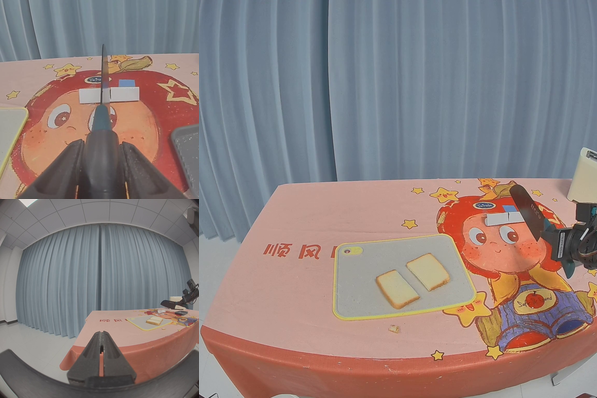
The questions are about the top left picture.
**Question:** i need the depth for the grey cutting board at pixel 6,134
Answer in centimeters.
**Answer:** 22.3 cm.

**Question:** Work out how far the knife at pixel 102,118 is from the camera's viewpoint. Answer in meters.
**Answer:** 0.091 m.

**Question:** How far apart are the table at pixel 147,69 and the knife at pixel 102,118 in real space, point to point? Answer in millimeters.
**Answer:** 316 mm.

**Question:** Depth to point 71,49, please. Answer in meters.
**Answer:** 0.949 m.

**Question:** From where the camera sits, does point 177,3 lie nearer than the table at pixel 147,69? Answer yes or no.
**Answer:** No.

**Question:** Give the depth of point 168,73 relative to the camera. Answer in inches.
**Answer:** 13.2 in.

